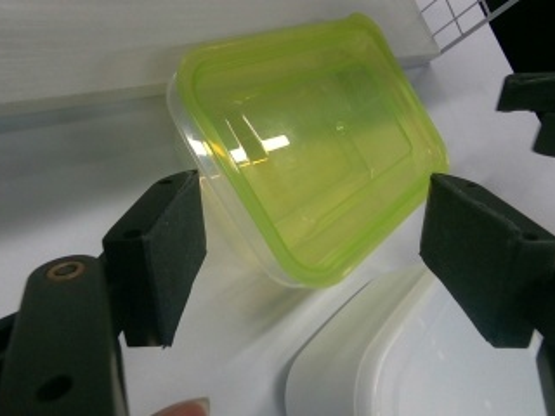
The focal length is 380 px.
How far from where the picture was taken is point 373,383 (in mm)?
126

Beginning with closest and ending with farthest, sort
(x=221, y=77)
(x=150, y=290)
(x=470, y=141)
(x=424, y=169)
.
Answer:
1. (x=150, y=290)
2. (x=221, y=77)
3. (x=424, y=169)
4. (x=470, y=141)

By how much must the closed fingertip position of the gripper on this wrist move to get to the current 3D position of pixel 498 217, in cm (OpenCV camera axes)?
(3.4, -0.5, -3.4)

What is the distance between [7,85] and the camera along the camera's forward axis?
0.470ft

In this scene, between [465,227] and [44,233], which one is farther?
[44,233]

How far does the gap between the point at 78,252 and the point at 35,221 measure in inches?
0.75

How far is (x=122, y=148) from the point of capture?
6.70 inches

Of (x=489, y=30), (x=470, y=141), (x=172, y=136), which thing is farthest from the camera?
(x=489, y=30)

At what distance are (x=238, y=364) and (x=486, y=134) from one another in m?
0.36

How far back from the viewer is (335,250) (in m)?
0.16

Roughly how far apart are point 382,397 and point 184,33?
18.9 centimetres

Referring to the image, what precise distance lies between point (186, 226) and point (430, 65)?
13.96 inches

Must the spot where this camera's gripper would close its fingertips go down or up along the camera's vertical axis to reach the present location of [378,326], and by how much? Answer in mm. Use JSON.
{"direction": "down", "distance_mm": 39}

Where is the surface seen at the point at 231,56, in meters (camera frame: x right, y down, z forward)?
(-0.019, -0.064, 0.159)

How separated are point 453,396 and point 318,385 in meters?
0.05

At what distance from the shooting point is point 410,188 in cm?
20.3

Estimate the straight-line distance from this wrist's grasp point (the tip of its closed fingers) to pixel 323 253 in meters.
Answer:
0.04

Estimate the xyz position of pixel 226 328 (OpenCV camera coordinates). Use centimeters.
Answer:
(-2.3, 5.5, 17.1)

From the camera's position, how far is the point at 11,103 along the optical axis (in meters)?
0.14

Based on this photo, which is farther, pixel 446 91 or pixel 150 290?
pixel 446 91

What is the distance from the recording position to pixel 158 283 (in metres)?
0.07

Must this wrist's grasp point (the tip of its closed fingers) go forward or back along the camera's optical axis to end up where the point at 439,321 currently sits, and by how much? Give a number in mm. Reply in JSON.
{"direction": "forward", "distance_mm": 39}

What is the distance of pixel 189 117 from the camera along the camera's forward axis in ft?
0.45

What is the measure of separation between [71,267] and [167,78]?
0.13 m

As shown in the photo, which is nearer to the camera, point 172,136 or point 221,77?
point 221,77

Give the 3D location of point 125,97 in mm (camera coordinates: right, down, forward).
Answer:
(-70, -51, 175)

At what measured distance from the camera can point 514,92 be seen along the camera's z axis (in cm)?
24.0
